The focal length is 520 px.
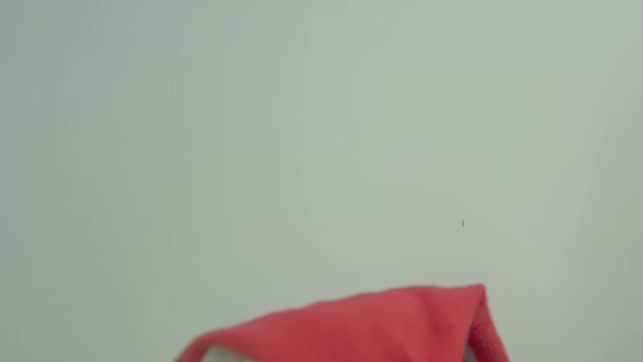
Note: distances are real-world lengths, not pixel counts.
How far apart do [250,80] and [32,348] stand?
337 millimetres

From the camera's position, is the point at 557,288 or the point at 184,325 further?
the point at 557,288

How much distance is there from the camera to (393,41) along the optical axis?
0.629 m

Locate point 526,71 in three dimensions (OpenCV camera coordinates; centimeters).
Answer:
(27.7, -14.9, 70.2)

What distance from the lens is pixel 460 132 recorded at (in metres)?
0.672

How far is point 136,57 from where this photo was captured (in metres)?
0.535

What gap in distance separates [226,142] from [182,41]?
10.0 cm

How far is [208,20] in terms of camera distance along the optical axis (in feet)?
1.823

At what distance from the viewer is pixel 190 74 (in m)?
0.553

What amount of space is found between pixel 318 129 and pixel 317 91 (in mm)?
40

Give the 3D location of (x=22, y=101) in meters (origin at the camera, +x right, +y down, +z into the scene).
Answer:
(-0.255, -0.066, 0.504)

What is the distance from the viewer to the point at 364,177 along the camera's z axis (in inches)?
24.77

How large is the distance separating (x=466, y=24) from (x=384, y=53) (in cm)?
12.2

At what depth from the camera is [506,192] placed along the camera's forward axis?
0.708 metres

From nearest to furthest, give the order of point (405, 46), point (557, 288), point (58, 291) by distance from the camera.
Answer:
1. point (58, 291)
2. point (405, 46)
3. point (557, 288)

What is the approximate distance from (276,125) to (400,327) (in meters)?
0.513

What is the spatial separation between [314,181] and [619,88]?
0.511 meters

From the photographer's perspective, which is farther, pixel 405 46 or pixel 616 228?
pixel 616 228

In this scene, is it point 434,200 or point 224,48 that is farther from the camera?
point 434,200

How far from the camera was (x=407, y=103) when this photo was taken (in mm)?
642

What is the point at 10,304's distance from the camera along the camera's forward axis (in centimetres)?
50.6

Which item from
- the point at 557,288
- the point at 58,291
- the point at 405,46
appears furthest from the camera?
the point at 557,288

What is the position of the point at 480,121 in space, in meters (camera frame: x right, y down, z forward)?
(0.210, -0.080, 0.684)
